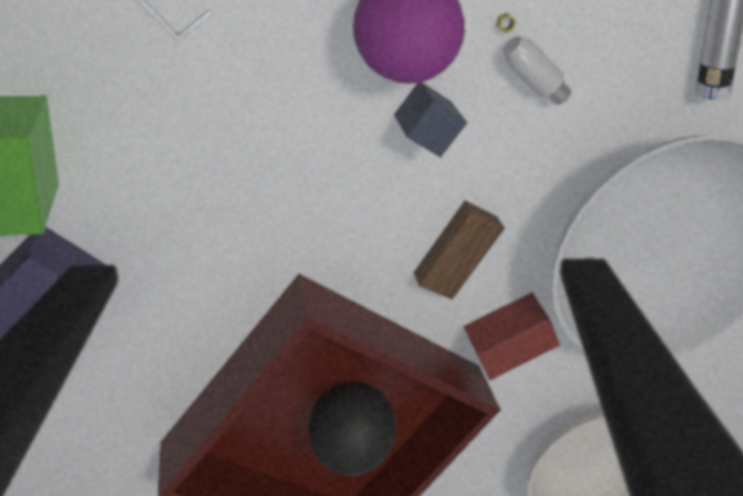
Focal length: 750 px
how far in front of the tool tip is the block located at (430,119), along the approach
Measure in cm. The block located at (430,119): 27.3 cm.
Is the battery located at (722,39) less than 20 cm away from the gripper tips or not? no
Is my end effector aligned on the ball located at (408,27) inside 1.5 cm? no
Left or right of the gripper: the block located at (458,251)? Right, I think.
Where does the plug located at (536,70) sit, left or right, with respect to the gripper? For the plug located at (536,70), it's right.
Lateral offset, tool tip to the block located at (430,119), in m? Best guess: 0.025 m right.
